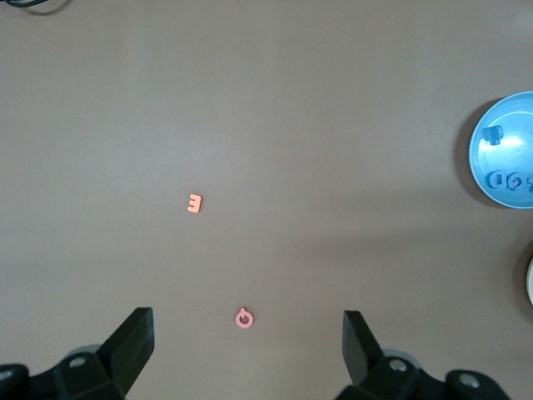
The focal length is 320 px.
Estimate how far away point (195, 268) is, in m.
0.611
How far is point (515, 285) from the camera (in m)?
0.595
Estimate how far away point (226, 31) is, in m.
0.570
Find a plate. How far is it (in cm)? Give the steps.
Location: (500, 154)
Edges: (500, 100), (500, 203)
Size in pixels = 203 - 100 = 103 px
Real size ≈ 17.7 cm
Depth = focal length * real size / size in pixels = 320 * 17.7 / 103 = 55.0 cm
